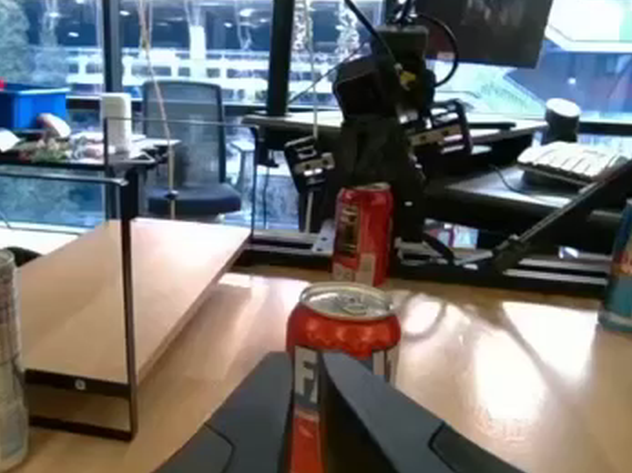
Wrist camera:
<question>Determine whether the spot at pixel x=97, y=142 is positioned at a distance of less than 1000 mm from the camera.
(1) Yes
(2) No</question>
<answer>(2) No</answer>
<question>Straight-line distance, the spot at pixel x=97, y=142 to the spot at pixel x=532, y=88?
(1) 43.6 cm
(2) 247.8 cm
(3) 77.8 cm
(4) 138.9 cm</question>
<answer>(2) 247.8 cm</answer>
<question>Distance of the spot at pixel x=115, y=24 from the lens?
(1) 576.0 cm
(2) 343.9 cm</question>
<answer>(2) 343.9 cm</answer>
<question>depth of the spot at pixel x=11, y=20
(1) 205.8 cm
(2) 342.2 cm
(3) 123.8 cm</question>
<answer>(2) 342.2 cm</answer>
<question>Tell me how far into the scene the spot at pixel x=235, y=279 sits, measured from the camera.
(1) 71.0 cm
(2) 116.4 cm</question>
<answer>(1) 71.0 cm</answer>
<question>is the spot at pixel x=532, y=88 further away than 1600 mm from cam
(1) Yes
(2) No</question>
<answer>(1) Yes</answer>
